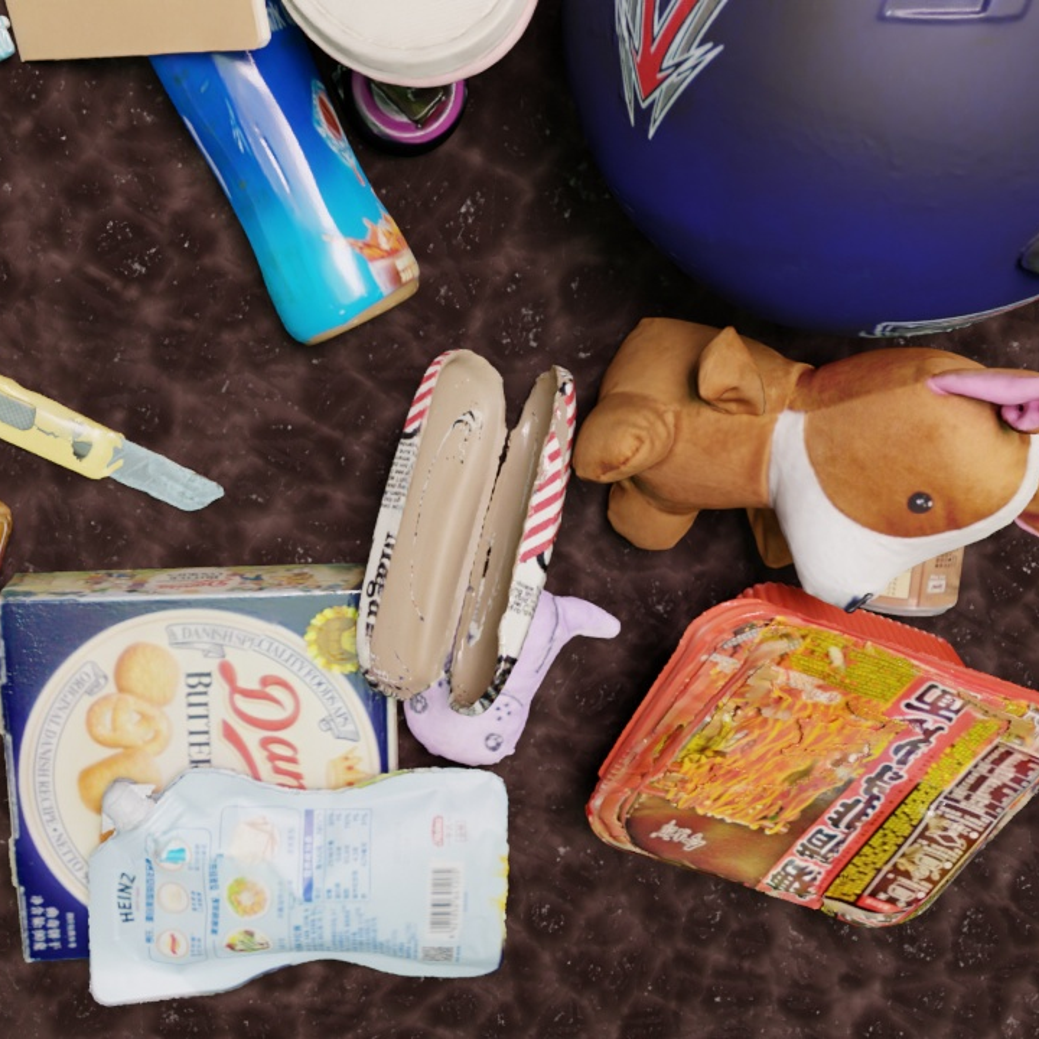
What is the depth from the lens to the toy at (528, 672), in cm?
63.9
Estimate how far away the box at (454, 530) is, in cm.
59.5
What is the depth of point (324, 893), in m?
0.587
